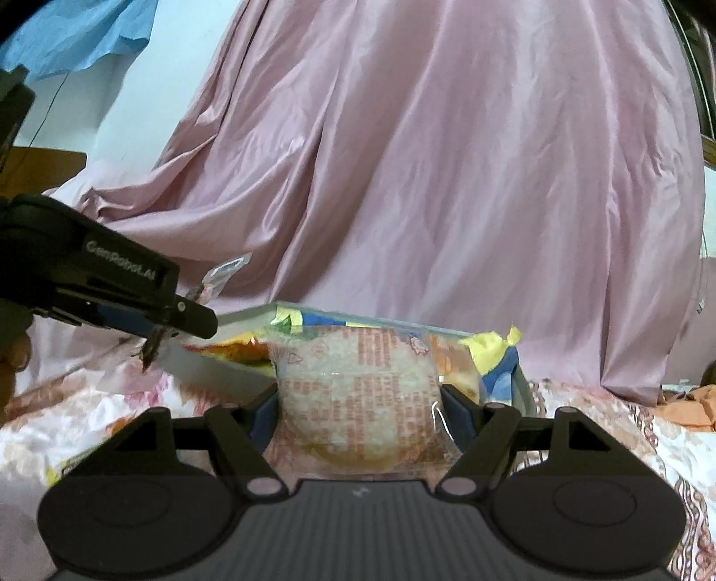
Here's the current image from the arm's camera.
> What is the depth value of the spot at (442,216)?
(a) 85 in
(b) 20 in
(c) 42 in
b
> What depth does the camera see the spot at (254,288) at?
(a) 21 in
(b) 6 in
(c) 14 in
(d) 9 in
a
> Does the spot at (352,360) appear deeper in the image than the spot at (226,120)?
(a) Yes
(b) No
b
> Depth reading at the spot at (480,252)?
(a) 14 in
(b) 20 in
b
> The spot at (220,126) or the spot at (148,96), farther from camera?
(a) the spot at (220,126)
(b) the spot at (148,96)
b
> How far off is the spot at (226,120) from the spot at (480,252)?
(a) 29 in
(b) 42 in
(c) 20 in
c
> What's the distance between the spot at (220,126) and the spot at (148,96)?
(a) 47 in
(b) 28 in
b
